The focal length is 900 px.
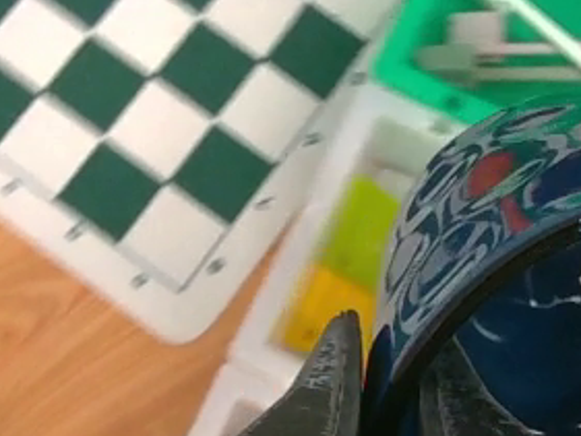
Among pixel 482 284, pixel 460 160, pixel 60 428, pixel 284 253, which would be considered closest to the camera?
pixel 482 284

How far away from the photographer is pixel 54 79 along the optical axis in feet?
1.444

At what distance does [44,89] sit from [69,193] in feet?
0.169

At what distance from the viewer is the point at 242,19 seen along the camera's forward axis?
43.9 cm

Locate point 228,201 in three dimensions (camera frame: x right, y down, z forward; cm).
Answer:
(-2.8, -0.8, 42.6)

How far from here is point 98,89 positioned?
1.436ft

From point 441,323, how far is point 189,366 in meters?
0.319

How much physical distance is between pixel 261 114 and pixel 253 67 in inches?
0.94

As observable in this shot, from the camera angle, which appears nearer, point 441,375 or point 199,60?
point 441,375

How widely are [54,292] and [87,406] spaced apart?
0.178 ft

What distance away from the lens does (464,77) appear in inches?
15.85

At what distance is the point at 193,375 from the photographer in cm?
41.5

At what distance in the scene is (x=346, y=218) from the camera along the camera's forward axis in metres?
0.397

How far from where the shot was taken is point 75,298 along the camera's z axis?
42.4 cm

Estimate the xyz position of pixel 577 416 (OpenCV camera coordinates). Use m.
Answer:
(0.058, 0.040, 0.176)

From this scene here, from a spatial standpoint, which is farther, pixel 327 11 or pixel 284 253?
pixel 327 11

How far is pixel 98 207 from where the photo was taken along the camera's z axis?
16.90 inches

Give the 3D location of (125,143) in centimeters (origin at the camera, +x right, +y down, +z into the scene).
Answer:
(-7.6, -3.5, 43.3)

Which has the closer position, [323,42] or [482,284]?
[482,284]

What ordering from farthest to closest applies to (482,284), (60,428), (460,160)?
(60,428)
(460,160)
(482,284)

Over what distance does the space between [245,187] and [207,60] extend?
6.4 centimetres

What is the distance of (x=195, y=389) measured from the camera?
41.4 cm

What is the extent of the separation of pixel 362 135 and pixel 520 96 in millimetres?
104
